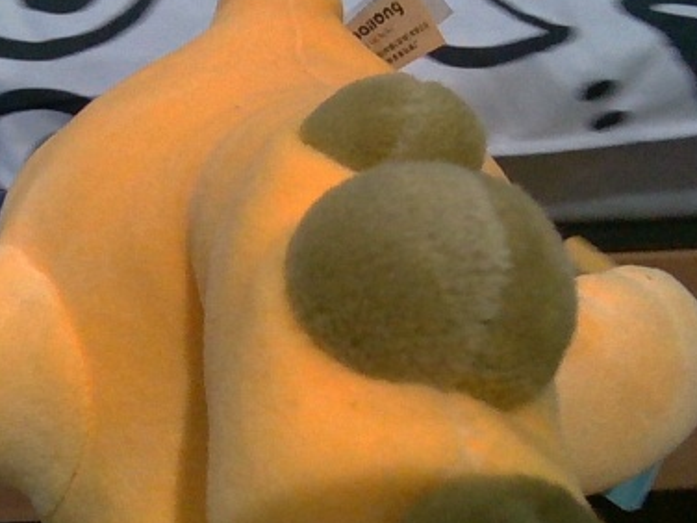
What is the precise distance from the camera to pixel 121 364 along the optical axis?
4.54 inches

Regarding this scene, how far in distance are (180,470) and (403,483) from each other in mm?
66

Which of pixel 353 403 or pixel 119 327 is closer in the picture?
pixel 353 403

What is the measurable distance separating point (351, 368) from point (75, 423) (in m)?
0.072

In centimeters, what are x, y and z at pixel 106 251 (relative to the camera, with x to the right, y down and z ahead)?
(-4.0, -0.2, 11.8)

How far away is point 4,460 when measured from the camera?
4.46 inches

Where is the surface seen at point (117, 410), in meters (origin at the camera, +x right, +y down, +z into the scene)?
(-0.037, 0.024, 0.115)

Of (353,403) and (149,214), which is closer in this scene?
(353,403)

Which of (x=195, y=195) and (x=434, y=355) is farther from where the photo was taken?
(x=195, y=195)

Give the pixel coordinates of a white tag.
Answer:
(395, 19)

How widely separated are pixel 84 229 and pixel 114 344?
20 mm

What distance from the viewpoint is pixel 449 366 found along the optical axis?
0.189 ft

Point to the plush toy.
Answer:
(230, 314)

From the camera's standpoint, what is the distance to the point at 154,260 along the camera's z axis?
11.5cm

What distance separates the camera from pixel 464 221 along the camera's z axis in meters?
0.059

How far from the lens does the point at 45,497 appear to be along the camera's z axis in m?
0.116

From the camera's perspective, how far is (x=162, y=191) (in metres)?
0.118

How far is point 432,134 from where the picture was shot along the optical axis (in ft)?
0.242
